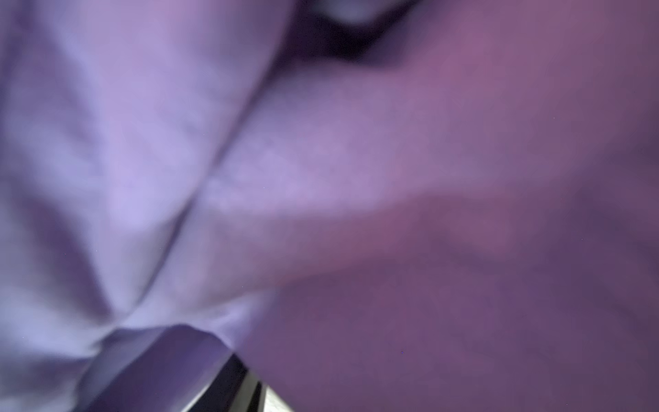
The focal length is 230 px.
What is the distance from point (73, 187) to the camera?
0.173 ft

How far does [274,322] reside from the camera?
0.238ft

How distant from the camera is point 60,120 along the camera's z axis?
50 millimetres

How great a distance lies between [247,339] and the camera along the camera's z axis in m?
0.07

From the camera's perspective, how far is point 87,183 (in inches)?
2.10

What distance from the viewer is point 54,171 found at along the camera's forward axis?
51 mm

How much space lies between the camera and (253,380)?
0.235 ft
